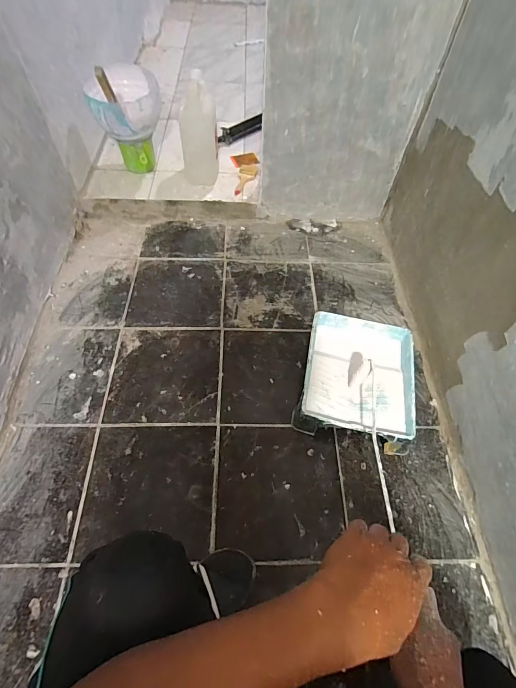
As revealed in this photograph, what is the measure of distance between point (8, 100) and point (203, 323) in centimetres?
77.8

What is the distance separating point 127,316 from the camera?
1.104 meters

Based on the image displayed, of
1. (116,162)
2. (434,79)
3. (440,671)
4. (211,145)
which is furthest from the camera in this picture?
(116,162)

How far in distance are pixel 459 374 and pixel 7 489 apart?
1125 millimetres

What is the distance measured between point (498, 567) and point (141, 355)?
100.5 cm

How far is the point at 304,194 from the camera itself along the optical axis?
4.200 ft

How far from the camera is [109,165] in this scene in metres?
1.411

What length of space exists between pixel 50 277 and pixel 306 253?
0.871 m

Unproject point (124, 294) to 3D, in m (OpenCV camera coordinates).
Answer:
(-0.439, -0.162, 1.154)

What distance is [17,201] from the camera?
3.143 feet

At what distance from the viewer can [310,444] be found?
35.02 inches

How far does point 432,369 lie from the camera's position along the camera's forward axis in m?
1.004

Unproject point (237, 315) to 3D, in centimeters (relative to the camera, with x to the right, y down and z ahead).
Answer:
(-6.6, -9.1, 110.9)

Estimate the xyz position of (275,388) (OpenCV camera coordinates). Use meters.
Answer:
(0.050, 0.124, 0.977)

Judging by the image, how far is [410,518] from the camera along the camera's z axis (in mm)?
813

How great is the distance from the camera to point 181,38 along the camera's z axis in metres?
2.121

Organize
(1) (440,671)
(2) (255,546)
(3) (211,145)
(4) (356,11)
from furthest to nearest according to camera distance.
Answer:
(3) (211,145) > (4) (356,11) > (2) (255,546) > (1) (440,671)

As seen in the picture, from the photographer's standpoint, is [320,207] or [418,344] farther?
[320,207]

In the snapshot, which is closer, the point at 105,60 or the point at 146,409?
the point at 146,409

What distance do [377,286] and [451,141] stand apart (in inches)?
17.77

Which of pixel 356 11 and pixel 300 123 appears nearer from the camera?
pixel 356 11

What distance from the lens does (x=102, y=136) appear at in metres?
1.439

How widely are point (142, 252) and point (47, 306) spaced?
357 millimetres
